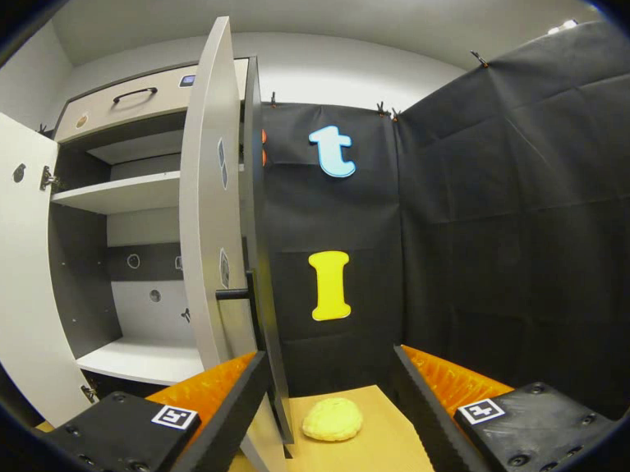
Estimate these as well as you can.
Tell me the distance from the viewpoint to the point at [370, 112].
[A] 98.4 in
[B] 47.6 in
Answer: B
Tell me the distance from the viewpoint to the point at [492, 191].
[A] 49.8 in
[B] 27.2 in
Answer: B
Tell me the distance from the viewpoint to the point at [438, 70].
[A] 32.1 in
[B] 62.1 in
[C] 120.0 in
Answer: B
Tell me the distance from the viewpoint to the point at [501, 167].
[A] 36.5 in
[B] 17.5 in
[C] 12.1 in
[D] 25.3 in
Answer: D
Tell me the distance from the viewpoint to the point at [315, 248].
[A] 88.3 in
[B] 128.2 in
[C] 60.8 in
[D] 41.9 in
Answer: D
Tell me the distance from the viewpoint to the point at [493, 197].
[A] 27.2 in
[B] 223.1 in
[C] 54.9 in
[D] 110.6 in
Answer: A
